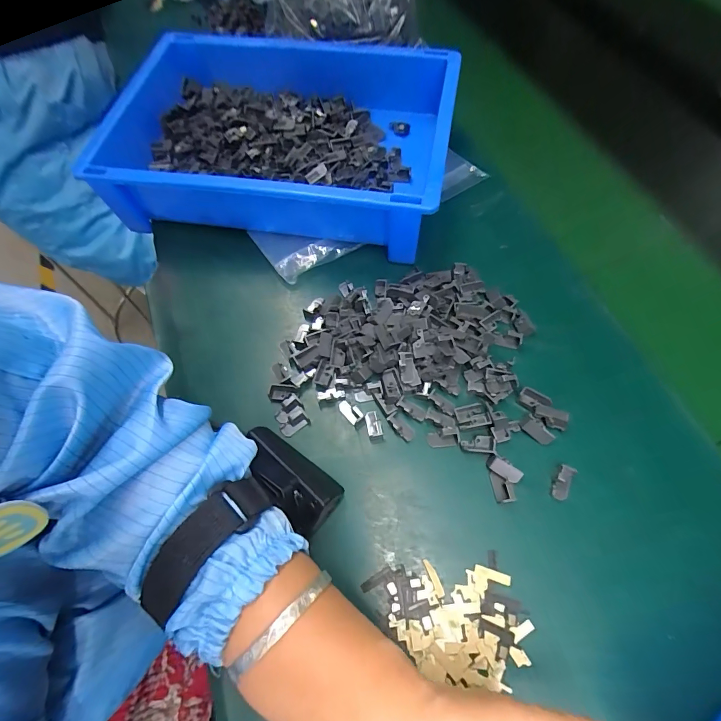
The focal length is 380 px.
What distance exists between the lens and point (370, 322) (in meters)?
0.305

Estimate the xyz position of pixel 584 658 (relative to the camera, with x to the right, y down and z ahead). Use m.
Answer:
(0.127, 0.169, 0.217)

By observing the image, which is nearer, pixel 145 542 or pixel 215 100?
pixel 145 542

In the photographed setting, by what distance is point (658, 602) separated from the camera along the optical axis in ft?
0.752

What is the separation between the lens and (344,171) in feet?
1.173

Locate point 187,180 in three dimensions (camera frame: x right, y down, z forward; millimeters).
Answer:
(-138, -144, 305)

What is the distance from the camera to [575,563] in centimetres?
24.0

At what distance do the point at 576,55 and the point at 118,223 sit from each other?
110.1 centimetres

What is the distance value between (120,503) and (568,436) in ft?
0.900

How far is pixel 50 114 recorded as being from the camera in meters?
0.539

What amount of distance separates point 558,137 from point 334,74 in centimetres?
100.5

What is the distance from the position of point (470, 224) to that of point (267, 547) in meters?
0.321

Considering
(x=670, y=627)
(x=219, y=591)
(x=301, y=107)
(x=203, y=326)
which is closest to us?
(x=219, y=591)

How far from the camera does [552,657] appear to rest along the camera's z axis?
0.713 ft

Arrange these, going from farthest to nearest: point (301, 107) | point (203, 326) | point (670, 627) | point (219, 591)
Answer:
point (301, 107) > point (203, 326) > point (670, 627) > point (219, 591)

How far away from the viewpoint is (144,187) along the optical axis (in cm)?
31.9

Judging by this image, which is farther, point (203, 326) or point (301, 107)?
point (301, 107)

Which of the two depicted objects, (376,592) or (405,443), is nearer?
(376,592)

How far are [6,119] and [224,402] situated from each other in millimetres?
568

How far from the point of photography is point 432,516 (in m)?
0.254

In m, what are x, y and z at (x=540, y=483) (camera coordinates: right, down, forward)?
(0.122, 0.083, 0.259)

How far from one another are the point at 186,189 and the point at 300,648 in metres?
0.322

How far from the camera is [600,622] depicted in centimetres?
22.7
